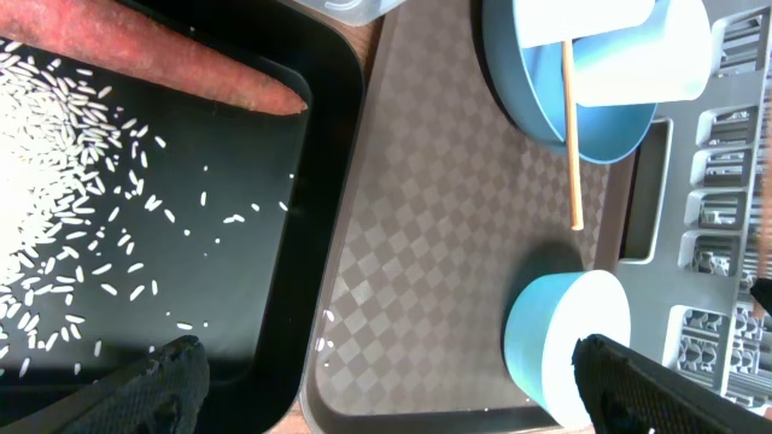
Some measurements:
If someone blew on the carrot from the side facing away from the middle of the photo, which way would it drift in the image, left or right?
right
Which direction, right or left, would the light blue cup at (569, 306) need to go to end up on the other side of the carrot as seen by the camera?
left
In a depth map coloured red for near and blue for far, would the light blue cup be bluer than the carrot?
yes
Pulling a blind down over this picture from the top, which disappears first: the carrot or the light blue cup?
the carrot
